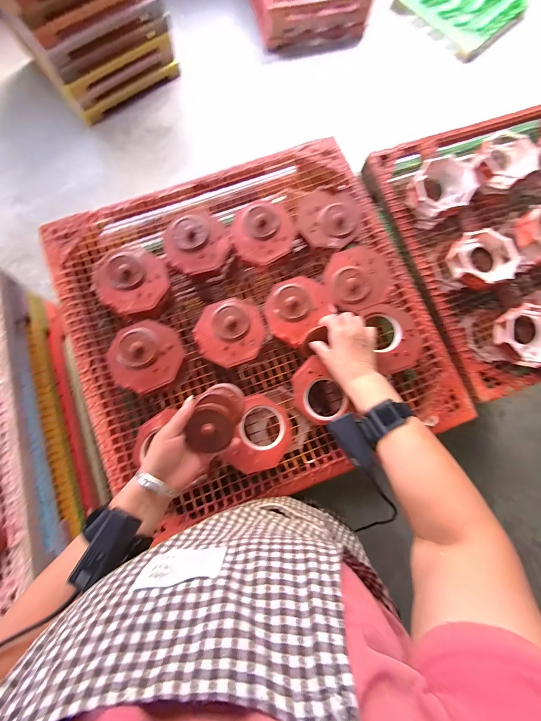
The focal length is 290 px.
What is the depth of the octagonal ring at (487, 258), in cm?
59.8
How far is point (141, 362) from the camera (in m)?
0.467
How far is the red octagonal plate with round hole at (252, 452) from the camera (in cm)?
47.6
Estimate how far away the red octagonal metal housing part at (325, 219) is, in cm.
53.4
